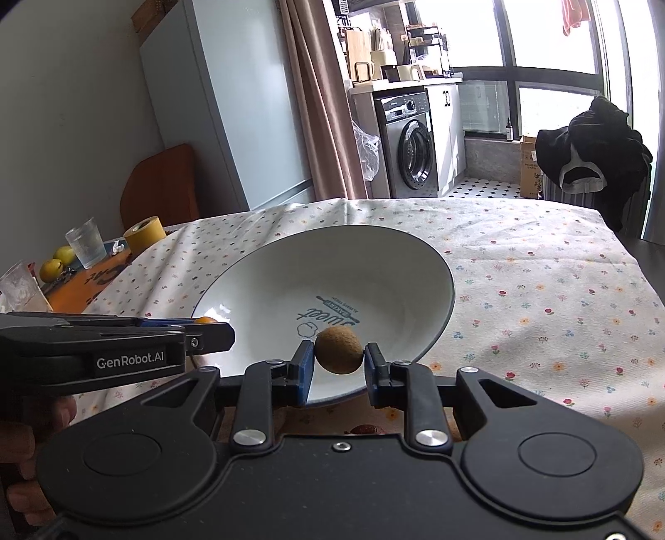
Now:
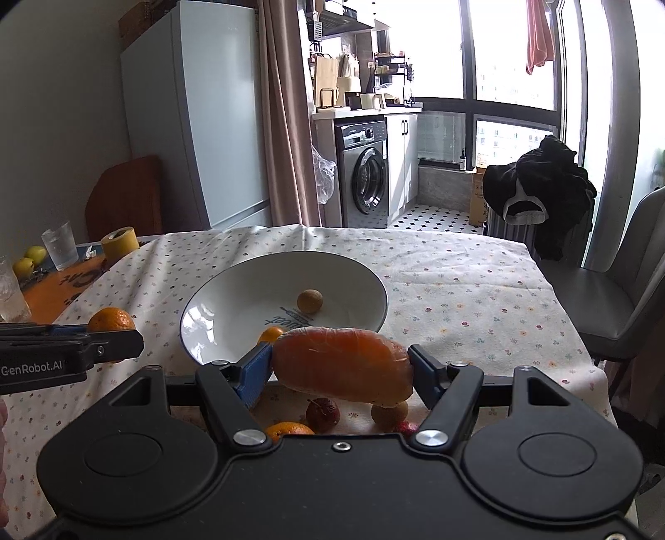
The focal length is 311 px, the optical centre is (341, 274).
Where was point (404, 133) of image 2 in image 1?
[447, 104]
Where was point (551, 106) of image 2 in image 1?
[592, 69]
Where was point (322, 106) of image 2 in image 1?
[359, 80]
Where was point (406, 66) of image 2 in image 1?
[440, 36]
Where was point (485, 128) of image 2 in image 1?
[528, 95]
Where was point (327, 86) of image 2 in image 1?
[361, 59]
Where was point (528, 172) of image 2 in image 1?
[581, 135]
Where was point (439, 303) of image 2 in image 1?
[514, 284]
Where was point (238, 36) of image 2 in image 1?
[261, 19]
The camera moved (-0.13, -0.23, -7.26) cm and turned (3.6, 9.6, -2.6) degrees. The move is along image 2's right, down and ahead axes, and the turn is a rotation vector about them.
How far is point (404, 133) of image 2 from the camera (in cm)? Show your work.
In image 1: (447, 104)
Lens distortion: too large to triangulate
Depth ~ 222.4 cm
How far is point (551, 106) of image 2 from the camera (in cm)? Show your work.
In image 1: (592, 69)
Lens distortion: too large to triangulate
Depth ~ 178.7 cm
